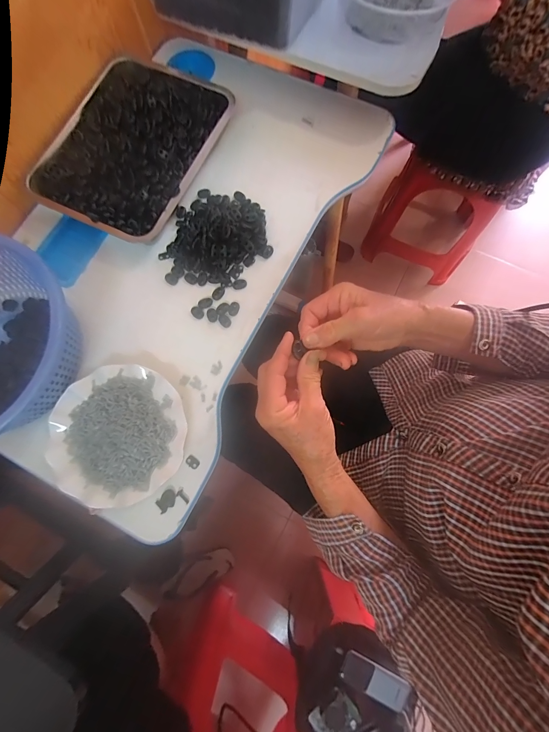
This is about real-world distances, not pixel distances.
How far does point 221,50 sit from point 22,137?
391 mm

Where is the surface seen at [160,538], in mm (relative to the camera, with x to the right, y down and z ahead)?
(-150, 228, 399)

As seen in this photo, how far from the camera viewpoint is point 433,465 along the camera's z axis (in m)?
0.32

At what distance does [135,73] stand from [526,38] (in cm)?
62.1

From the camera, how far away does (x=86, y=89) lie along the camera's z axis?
0.50 meters

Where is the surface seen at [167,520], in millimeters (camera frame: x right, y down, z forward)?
(-142, 205, 401)

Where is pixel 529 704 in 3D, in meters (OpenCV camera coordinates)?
(0.159, 0.212, 0.190)

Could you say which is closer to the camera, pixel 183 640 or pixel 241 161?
pixel 241 161

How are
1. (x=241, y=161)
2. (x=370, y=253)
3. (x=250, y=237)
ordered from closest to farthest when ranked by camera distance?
(x=250, y=237)
(x=241, y=161)
(x=370, y=253)

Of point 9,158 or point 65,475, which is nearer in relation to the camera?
point 65,475

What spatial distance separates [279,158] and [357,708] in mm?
1009

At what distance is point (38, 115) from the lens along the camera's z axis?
0.47 metres

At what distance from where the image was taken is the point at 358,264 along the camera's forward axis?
46.90 inches

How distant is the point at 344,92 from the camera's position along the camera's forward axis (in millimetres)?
536

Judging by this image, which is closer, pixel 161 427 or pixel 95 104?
pixel 161 427

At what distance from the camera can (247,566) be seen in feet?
3.22

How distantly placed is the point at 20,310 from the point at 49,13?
0.42 m

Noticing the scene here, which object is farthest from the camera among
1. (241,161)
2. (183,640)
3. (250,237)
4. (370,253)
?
(370,253)

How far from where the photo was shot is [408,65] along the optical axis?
48.3 centimetres

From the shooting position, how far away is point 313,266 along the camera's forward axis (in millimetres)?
1132

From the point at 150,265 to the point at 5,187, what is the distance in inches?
9.89

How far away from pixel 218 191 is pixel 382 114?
1.055 feet

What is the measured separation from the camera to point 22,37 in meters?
0.42
